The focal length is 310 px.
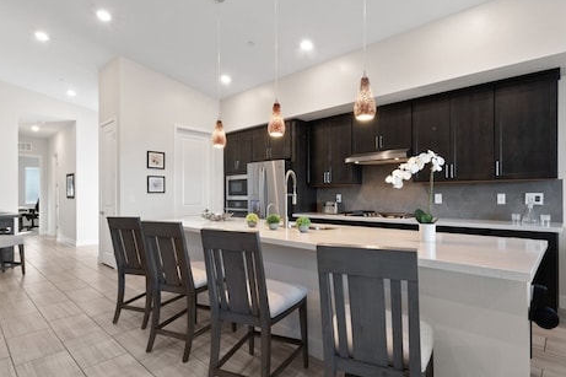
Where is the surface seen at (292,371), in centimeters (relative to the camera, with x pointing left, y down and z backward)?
(-7, 122, -202)

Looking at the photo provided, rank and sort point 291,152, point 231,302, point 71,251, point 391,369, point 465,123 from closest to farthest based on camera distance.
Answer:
point 391,369 < point 231,302 < point 465,123 < point 291,152 < point 71,251

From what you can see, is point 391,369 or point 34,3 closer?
point 391,369

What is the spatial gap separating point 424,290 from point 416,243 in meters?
0.31

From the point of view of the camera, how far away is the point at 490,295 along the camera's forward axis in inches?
54.8

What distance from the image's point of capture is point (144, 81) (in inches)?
204

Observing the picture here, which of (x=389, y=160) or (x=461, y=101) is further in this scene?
(x=389, y=160)

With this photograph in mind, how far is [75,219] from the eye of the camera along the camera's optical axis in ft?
25.0

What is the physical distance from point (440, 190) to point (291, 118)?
235 centimetres

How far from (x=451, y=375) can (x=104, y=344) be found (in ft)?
8.14

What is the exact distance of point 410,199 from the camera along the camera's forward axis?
4016 millimetres

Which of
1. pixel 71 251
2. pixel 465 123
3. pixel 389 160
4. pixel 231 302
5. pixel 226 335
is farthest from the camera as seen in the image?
pixel 71 251

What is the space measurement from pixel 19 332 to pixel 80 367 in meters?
1.09

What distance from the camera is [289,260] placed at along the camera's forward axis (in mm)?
2364

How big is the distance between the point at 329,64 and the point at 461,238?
3.06m

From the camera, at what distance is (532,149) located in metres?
2.83

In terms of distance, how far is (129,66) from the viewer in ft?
16.5

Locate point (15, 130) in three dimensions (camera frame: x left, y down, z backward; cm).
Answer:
(578, -124, -715)

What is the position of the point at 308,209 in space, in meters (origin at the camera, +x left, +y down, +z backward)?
(-0.44, 0.35, -4.99)

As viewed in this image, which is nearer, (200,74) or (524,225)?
(524,225)

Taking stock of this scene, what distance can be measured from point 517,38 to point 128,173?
5.14 meters

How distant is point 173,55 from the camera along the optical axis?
4.76 metres

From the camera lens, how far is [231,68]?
4845 mm
